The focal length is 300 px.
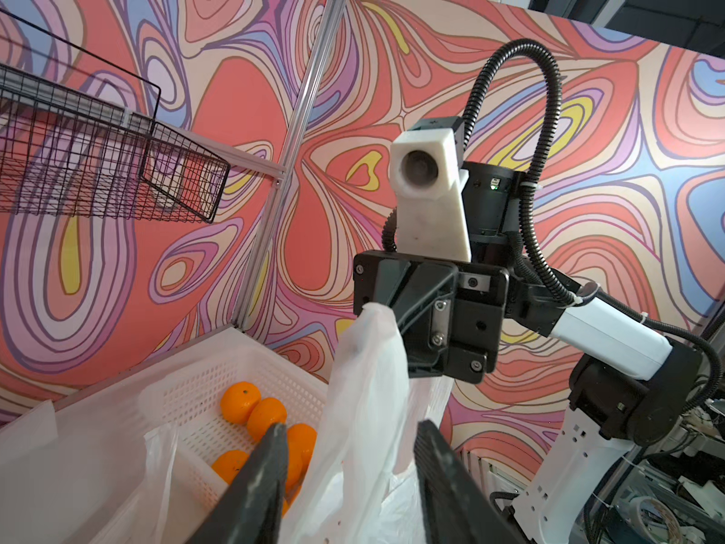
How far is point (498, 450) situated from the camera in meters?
0.792

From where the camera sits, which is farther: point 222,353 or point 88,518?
point 222,353

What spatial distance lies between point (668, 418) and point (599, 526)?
0.534 m

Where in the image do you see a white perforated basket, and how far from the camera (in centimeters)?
(195, 400), 54.1 centimeters

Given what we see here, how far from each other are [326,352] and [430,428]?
825mm

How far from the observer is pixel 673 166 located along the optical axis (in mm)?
624

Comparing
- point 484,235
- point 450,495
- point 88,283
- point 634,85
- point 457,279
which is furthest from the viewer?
point 634,85

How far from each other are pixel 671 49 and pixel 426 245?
77.4 centimetres

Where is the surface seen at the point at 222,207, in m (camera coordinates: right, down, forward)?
(-0.334, -0.143, 0.709)

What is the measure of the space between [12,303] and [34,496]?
0.785ft

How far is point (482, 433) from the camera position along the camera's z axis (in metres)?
0.796

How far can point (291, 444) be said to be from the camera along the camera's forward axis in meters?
0.519

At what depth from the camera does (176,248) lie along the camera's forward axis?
2.073 ft

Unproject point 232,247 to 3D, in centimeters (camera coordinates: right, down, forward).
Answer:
(-34.9, -6.1, 79.8)

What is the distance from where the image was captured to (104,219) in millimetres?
479

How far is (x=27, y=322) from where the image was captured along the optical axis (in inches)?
16.94

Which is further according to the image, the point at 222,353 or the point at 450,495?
the point at 222,353

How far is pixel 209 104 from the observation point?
567 mm
